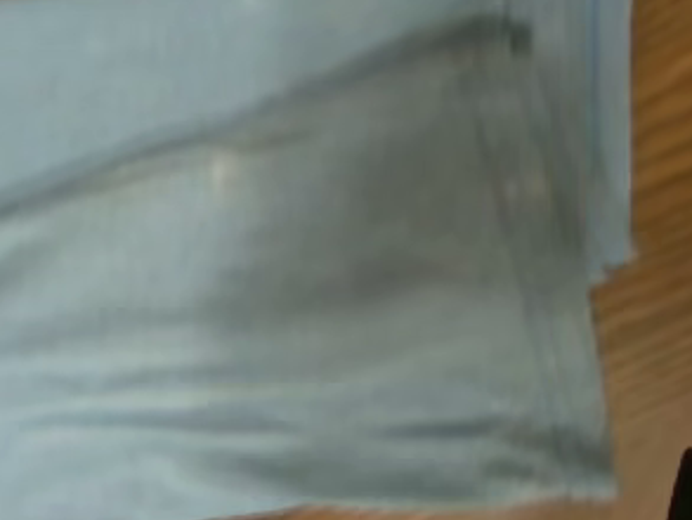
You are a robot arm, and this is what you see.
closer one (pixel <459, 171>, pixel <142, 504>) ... Pixel <459, 171>.
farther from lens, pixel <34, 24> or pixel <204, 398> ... Pixel <204, 398>.
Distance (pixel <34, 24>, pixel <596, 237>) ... 18.9 cm.
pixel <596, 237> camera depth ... 24.3 cm.
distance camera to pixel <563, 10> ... 22.0 cm.
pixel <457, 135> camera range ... 23.5 cm.
